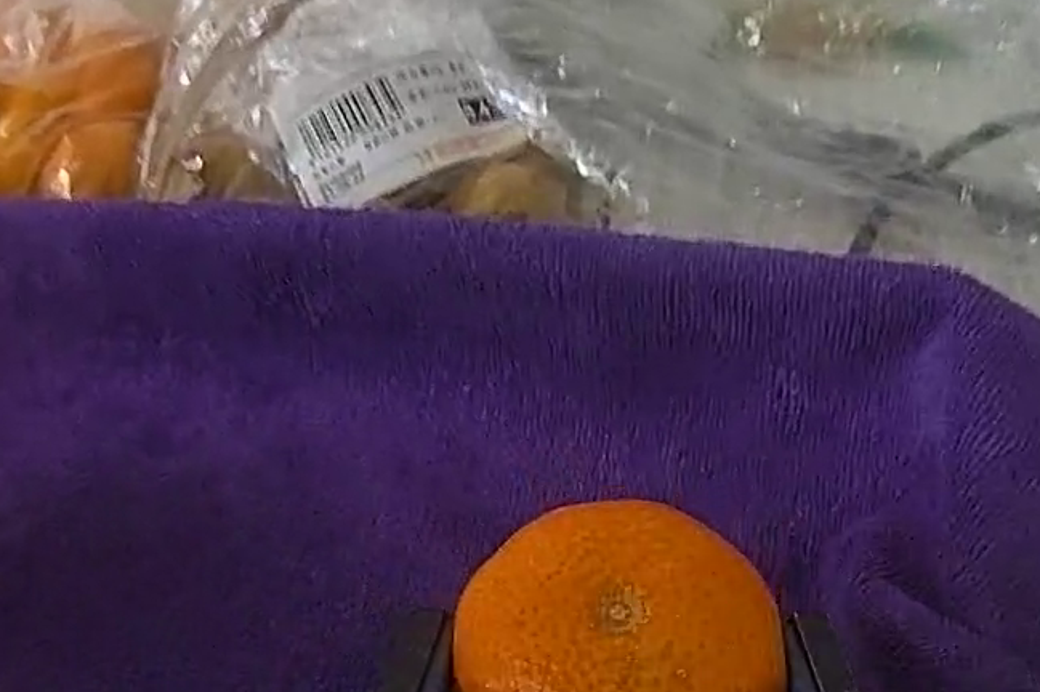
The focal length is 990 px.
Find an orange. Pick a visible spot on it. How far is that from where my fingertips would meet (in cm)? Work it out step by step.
Where the fingertips would meet: at (627, 659), depth ≈ 12.9 cm
Orange: at (620, 652), depth ≈ 10.0 cm
Ahead = object depth − fingertip depth = 10.0 − 12.9 = -2.9 cm
Right of the fingertips ≈ -0.1 cm
Down from the fingertips ≈ -0.9 cm
Distance = √(ahead² + right² + down²) = √((-2.9)² + (-0.1)² + (-0.9)²) = 3.0 cm
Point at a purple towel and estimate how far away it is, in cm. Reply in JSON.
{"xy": [167, 457], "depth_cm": 18.9}
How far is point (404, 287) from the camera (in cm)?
18.2
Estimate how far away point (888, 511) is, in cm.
14.9
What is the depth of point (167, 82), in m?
0.228
